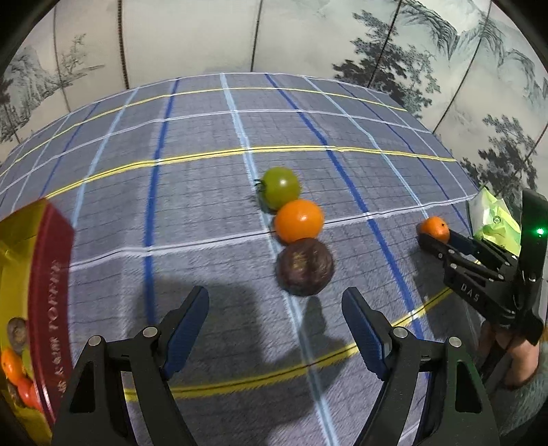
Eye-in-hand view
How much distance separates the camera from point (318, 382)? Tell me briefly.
Measured from the camera, point (318, 382) is 11.7cm away.
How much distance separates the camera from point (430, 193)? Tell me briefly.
Measured from the camera, point (430, 193) is 25.3cm away.
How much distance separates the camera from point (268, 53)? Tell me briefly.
Measured from the camera, point (268, 53) is 58.0cm away.
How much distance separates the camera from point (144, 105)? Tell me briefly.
Measured from the camera, point (144, 105) is 27.4cm away.
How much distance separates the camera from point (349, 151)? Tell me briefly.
Measured from the camera, point (349, 151) is 26.1cm away.
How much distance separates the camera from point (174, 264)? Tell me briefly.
Measured from the camera, point (174, 264) is 14.7cm away.
